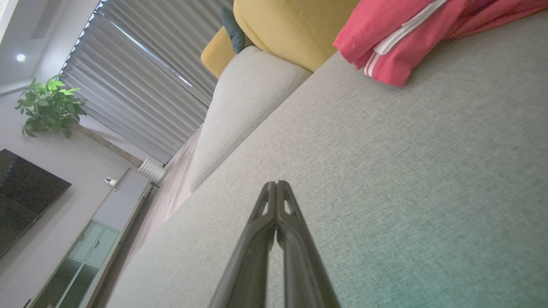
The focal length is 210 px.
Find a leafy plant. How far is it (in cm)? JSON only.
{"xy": [49, 105], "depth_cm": 256.0}
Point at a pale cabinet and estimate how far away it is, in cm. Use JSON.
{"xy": [85, 239], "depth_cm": 200.9}
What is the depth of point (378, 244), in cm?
13.7
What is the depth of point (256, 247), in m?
0.068
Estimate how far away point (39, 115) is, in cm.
255.1
